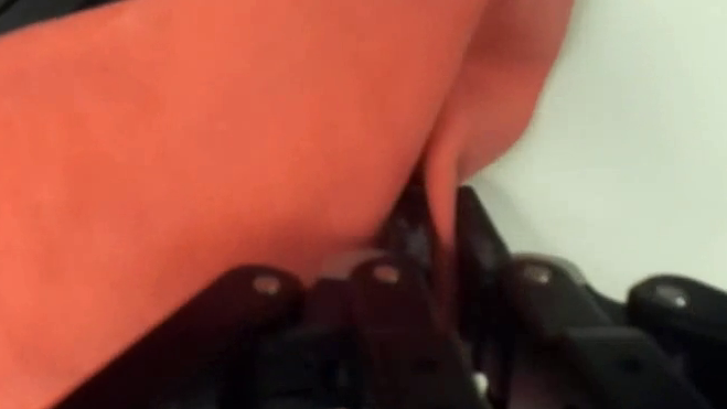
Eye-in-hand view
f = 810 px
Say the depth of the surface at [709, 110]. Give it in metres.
0.194 metres
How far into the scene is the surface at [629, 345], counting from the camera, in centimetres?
10.8 centimetres
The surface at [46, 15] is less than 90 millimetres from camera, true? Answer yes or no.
No
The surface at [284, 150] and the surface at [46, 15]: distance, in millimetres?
65 millimetres
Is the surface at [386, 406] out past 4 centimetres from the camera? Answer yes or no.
Yes
